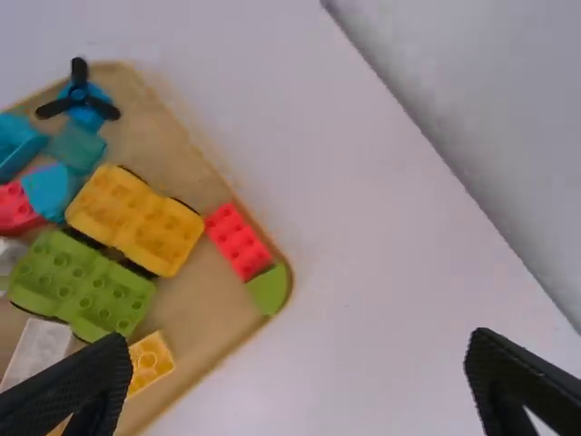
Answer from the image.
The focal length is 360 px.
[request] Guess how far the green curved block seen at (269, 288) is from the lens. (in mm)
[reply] It's 285 mm away.
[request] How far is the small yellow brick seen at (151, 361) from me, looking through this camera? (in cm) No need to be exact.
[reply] Depth: 26 cm.
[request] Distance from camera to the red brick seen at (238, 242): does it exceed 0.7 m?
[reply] nope
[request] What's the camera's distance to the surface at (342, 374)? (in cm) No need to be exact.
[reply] Its depth is about 32 cm.
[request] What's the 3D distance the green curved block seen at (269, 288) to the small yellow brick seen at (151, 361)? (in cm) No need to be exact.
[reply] Just about 10 cm.
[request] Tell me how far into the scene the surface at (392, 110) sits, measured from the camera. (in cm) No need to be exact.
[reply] It's 38 cm away.
